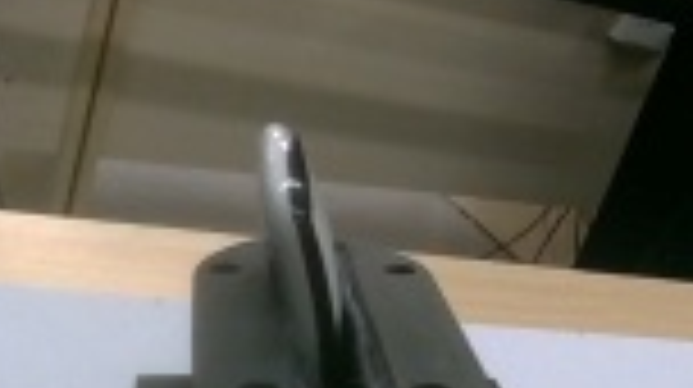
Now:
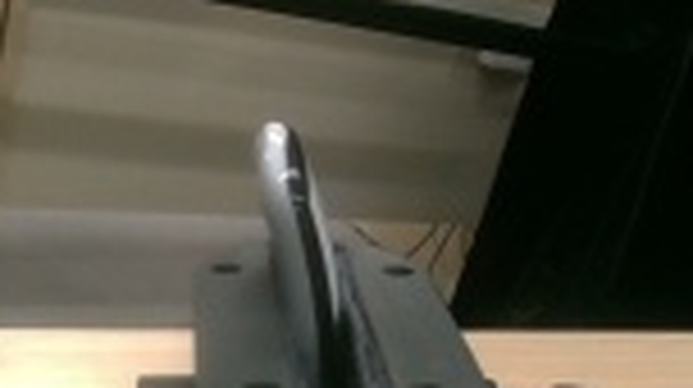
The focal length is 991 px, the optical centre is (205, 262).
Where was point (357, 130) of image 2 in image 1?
[472, 101]
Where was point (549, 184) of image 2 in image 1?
[680, 163]
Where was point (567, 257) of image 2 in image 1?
out of view
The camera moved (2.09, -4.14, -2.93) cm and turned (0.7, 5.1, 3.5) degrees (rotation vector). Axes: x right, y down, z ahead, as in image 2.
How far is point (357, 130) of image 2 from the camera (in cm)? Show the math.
Same point in image 1: (472, 101)
Lens distortion: small
With the camera's turn undone = (472, 101) rotated by (-0.7, -5.1, -3.5) degrees = (369, 103)
Disparity in y = 103 − 130 = -27 px
Pixels from centre = 103 − 262 = -159 px
Depth = (focal length × move down − pixels from centre × move ahead) / disparity = (991 × (-4.14) − (-159) × (-2.93)) / (-27) = (-4102.74 − 465.87) / (-27) = -4568.61 / (-27) = 169.2 cm
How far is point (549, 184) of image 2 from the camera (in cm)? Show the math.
Same point in image 1: (680, 163)
Lens distortion: small
With the camera's turn undone = (680, 163) rotated by (-0.7, -5.1, -3.5) degrees = (569, 154)
Disparity in y = 154 − 184 = -30 px
Pixels from centre = 154 − 262 = -108 px
Depth = (focal length × move down − pixels from centre × move ahead) / disparity = (991 × (-4.14) − (-108) × (-2.93)) / (-30) = (-4102.74 − 316.44) / (-30) = -4419.18 / (-30) = 147.3 cm
